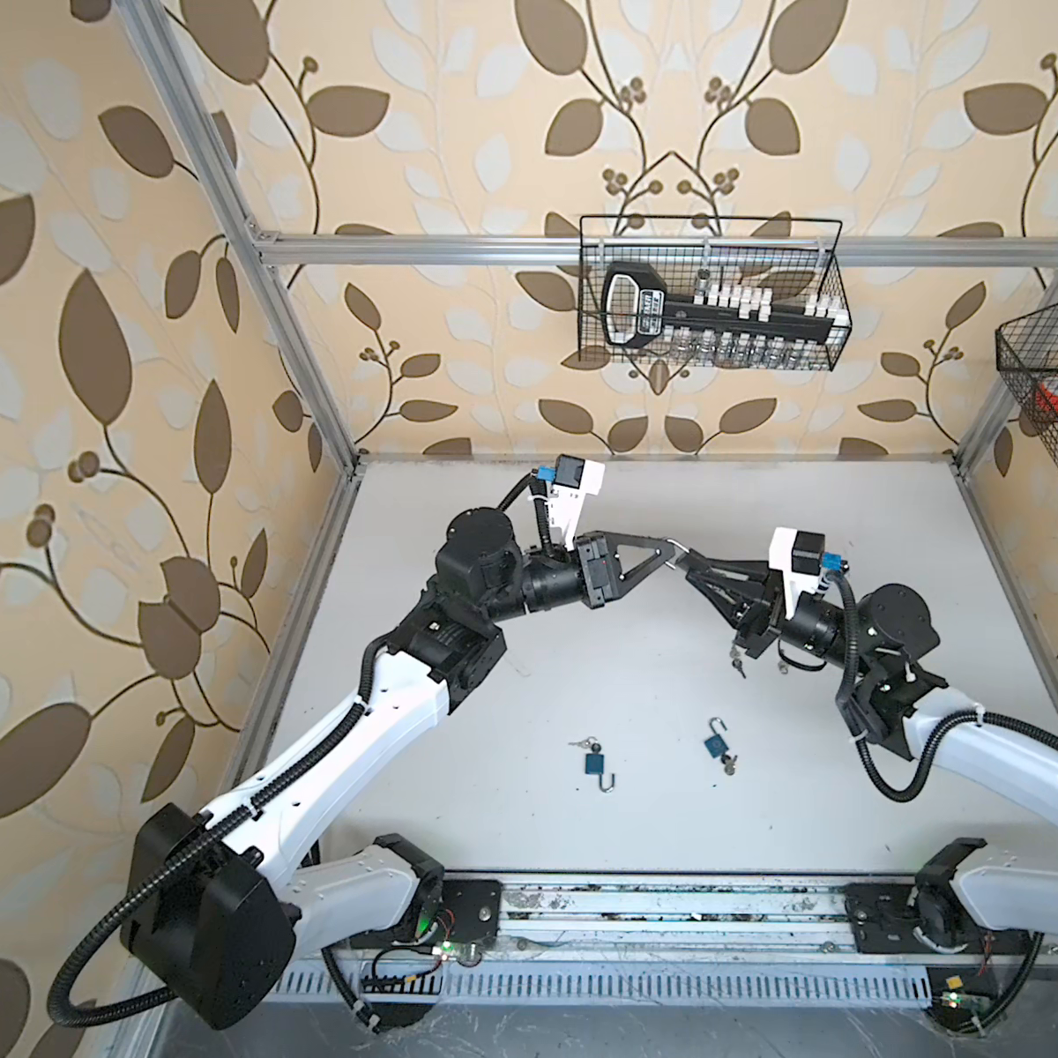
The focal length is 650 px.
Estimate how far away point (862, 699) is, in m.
0.623
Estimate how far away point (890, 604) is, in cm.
58.7
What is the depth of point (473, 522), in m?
0.558
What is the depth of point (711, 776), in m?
0.861
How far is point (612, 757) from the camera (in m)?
0.874
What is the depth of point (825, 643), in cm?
65.4
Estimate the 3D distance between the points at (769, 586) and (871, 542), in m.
0.547
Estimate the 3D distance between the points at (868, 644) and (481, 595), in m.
0.353
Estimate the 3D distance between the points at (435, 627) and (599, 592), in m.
0.148
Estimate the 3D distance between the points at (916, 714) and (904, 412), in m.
0.755
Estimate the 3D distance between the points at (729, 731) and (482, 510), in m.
0.522
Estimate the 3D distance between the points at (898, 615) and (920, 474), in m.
0.722
